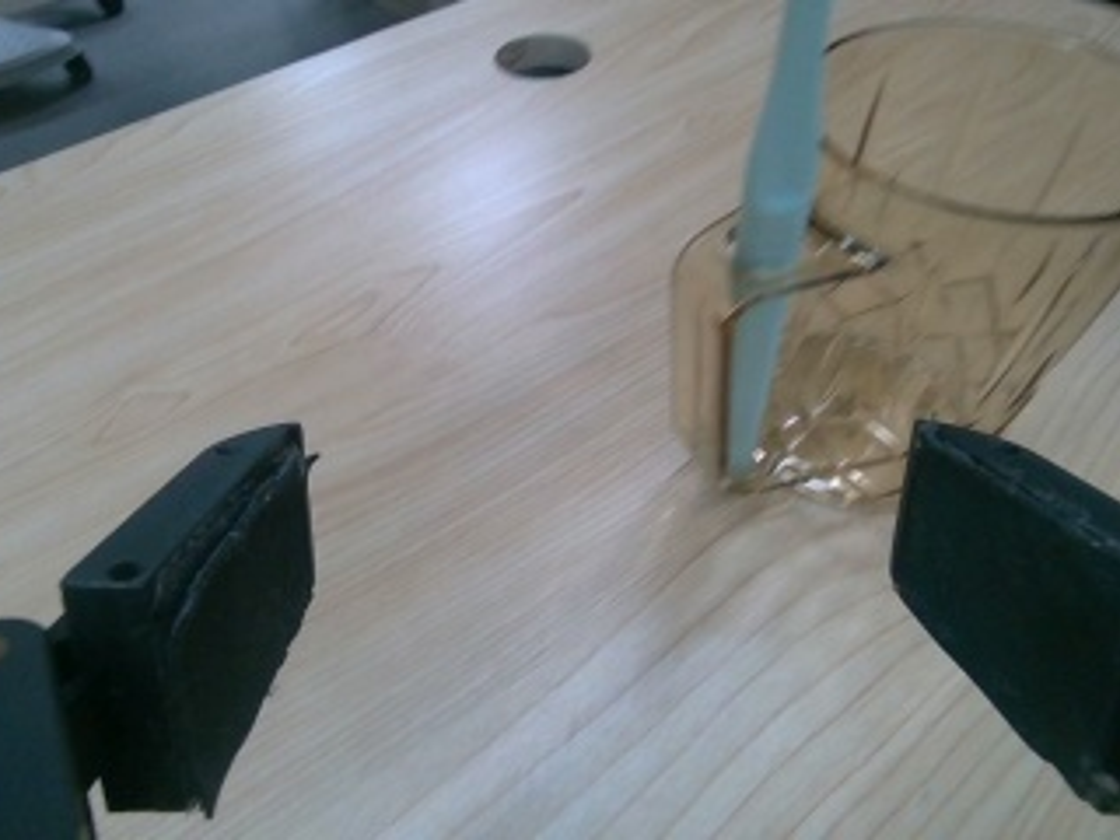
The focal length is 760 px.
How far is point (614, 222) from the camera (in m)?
0.29
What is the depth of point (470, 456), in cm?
22.4
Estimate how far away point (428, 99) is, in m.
0.36
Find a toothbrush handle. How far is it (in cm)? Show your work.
Location: (775, 225)
Endpoints: (737, 233), (803, 245)
Size in the image = √((803 - 737)² + (245 - 233)²) = 67 px
Real size ≈ 1.2 cm
Depth = focal length × real size / size in the image = 760 × 1.2 / 67 = 13.6 cm
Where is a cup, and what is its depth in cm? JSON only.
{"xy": [988, 246], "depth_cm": 13.5}
